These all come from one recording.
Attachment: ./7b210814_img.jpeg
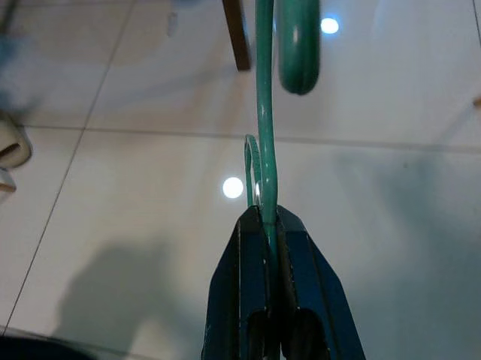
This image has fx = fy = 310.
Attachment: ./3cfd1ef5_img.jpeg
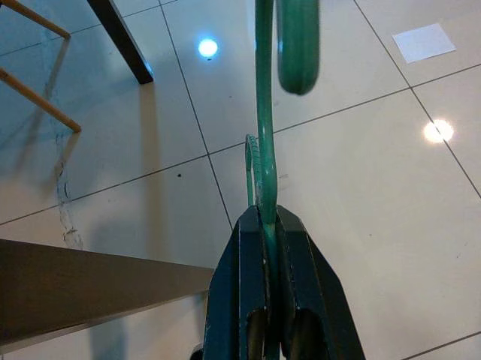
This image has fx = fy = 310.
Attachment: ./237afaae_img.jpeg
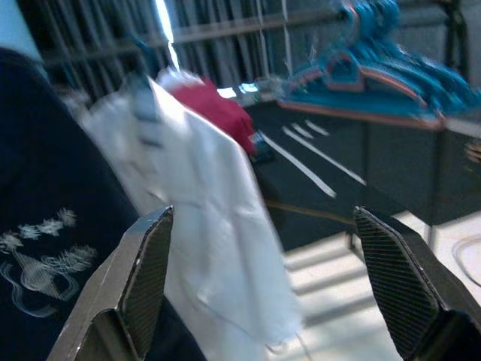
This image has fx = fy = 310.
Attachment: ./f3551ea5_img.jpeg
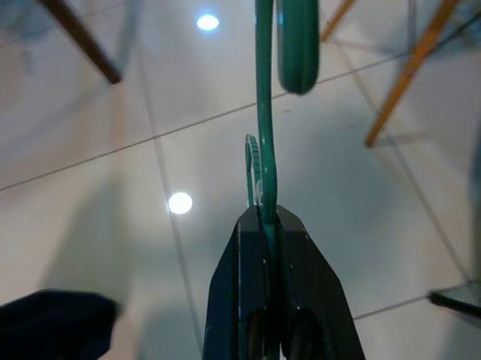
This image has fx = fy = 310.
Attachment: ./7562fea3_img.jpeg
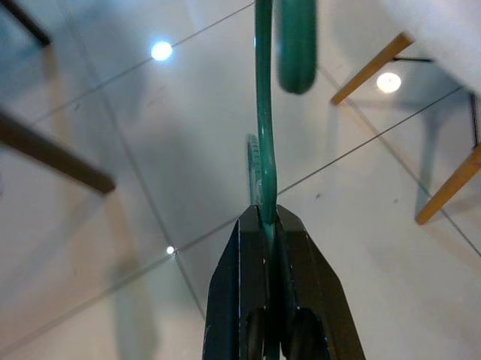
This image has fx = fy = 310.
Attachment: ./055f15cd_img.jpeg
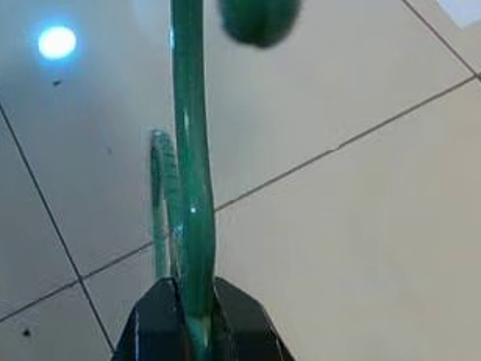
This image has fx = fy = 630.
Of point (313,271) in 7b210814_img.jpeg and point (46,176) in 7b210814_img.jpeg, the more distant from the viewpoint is point (46,176) in 7b210814_img.jpeg.
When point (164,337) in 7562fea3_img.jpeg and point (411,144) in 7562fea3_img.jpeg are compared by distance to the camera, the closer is point (164,337) in 7562fea3_img.jpeg.
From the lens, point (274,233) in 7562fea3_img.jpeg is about 0.088 m away.
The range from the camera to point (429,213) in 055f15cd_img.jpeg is 0.795 m.
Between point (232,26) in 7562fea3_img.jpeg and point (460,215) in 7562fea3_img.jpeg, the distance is 0.807 m.
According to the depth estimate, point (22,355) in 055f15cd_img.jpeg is 0.725 m from the camera.
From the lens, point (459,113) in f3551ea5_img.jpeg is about 0.851 m away.
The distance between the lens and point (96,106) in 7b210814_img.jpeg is 0.936 m.
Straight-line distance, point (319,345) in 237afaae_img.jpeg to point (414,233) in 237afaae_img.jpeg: 0.878 m.
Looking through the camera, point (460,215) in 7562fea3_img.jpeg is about 0.705 m away.
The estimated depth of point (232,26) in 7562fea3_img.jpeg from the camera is 0.941 m.
